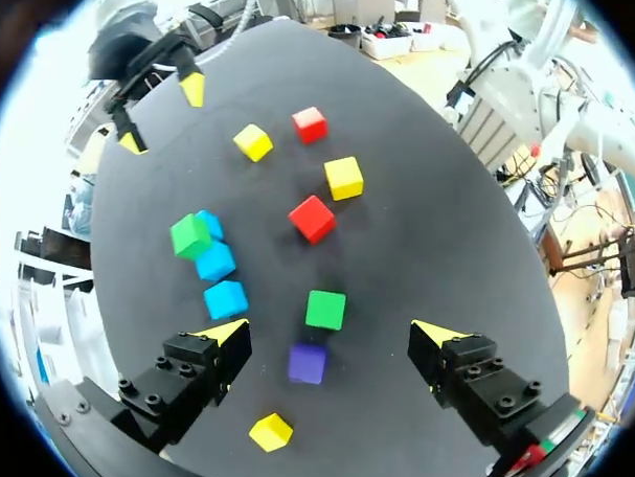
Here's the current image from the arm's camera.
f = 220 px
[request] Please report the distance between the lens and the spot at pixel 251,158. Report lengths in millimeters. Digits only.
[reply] 253
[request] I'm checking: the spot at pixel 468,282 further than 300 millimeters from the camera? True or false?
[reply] false
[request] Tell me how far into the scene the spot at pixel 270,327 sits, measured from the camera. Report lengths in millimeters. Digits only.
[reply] 209
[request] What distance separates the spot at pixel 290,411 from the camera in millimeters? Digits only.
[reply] 182
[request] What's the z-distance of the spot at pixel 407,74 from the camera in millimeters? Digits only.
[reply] 1220
